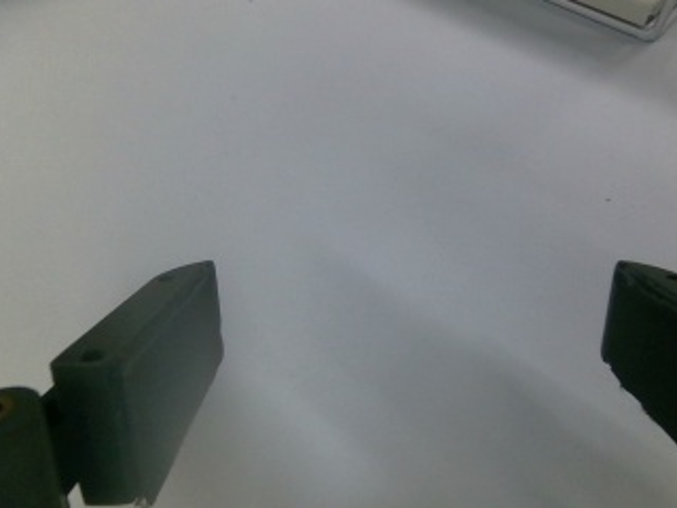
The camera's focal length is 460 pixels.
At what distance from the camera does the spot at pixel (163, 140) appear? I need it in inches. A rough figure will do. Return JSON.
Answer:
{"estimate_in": 8}
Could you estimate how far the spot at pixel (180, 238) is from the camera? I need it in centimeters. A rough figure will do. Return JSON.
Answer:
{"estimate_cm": 17}
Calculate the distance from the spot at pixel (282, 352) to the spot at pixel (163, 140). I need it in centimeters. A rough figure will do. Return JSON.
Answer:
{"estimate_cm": 11}
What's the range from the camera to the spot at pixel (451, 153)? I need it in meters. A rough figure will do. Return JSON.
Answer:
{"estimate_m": 0.17}
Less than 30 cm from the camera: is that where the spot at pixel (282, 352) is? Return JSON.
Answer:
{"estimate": true}
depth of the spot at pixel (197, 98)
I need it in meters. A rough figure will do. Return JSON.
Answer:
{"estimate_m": 0.21}
